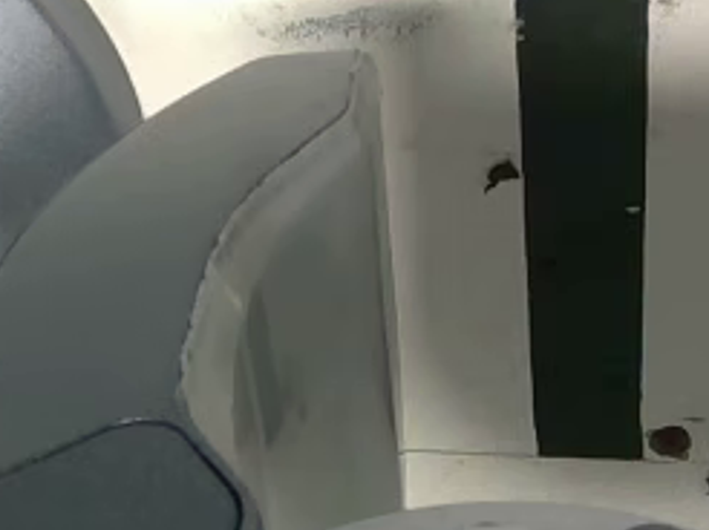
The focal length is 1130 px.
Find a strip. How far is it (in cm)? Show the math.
Location: (580, 24)
Endpoints: (518, 27), (648, 28)
Apparent size = √((648 - 518)² + (28 - 27)²) = 130 px
True size ≈ 2.0 cm
Depth = focal length × true size / apparent size = 1130 × 2.0 / 130 = 17.4 cm
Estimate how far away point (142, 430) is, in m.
0.074
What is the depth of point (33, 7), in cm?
17.4
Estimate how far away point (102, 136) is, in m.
0.183
